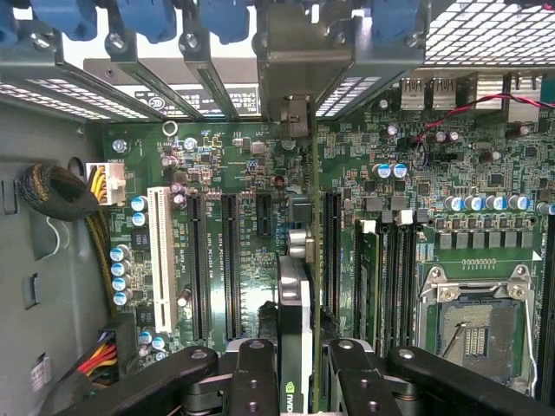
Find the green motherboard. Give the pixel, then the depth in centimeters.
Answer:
(235, 200), 20.5 centimeters

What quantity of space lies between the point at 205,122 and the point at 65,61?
0.351 ft

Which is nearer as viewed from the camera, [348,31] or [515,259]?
[348,31]

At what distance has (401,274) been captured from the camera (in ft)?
0.699

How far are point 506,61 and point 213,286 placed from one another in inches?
7.66

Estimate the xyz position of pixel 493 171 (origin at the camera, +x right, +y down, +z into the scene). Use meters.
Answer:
(0.134, -0.025, 0.209)

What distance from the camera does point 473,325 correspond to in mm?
218

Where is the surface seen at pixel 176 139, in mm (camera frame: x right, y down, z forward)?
(-59, -43, 201)

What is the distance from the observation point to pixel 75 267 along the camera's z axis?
0.184 m

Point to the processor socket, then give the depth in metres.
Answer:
(473, 326), 0.218 metres

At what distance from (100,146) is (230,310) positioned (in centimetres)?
12.6

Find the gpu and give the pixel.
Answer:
[295, 299]

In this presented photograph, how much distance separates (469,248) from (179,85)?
19.2 centimetres

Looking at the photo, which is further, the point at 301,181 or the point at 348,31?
the point at 301,181

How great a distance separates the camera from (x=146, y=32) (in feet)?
0.282

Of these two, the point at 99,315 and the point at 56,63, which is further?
the point at 99,315

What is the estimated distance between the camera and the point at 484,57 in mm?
153

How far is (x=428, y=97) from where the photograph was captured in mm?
190

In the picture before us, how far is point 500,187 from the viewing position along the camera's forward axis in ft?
0.689

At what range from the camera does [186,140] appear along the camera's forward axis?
0.661 feet
